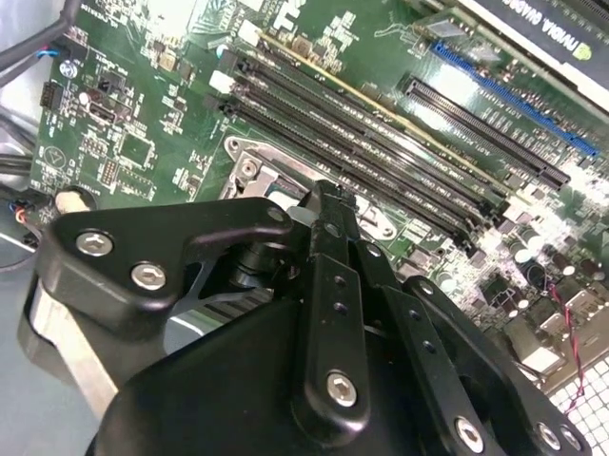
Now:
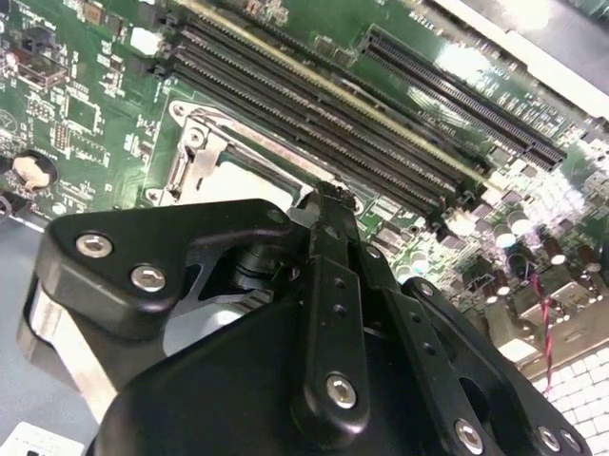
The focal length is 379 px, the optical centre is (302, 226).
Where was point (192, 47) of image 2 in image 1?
[255, 90]
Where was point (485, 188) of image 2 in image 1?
[506, 208]
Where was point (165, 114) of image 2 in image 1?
[218, 149]
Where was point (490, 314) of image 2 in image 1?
[510, 331]
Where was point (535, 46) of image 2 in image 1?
[583, 74]
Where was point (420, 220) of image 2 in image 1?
[446, 242]
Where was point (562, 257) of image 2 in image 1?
[572, 268]
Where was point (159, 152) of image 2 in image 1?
[207, 185]
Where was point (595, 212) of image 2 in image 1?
[593, 228]
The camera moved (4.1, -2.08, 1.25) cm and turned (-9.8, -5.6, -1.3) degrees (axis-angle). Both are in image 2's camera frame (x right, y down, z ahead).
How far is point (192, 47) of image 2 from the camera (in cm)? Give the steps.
Match in image 1: (255, 90)
Lens distortion: small
With the camera's turn undone = (255, 90) rotated by (9.8, 5.6, 1.3) degrees = (294, 12)
Parallax in x = 294 - 192 = 102 px
Pixels from centre = 294 - 302 = -8 px
Depth = (focal length × move right - pixels from centre × move ahead) / parallax = (379 × 4.1 - (-8) × 1.25) / 102 = (1553.9 - (-10)) / 102 = 1563.9 / 102 = 15.3 cm
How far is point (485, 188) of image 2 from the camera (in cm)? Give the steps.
Match in image 1: (506, 208)
Lens distortion: small
With the camera's turn undone = (506, 208) rotated by (9.8, 5.6, 1.3) degrees = (563, 144)
Parallax in x = 563 - 485 = 78 px
Pixels from centre = 563 - 302 = 261 px
Depth = (focal length × move right - pixels from centre × move ahead) / parallax = (379 × 4.1 - 261 × 1.25) / 78 = (1553.9 - 326.25) / 78 = 1227.65 / 78 = 15.7 cm
